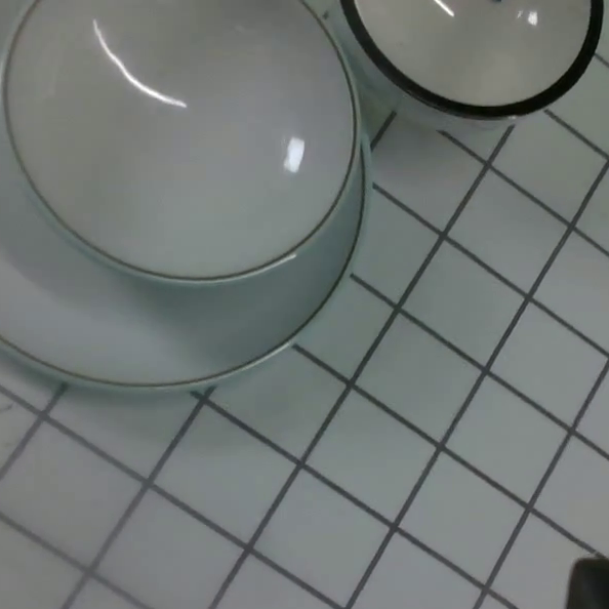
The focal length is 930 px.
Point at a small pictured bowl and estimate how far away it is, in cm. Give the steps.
Position in the image: (145, 191)
Endpoints: (10, 142), (358, 142)
Span in the image = 358 − 10 = 348 px
Actual span ≈ 12.9 cm
Distance from the camera = focal length × actual span ÷ span in the image = 930 × 12.9 ÷ 348 = 34.5 cm
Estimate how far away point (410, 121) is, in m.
0.43
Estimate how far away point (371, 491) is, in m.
0.40
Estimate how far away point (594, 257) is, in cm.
44.6
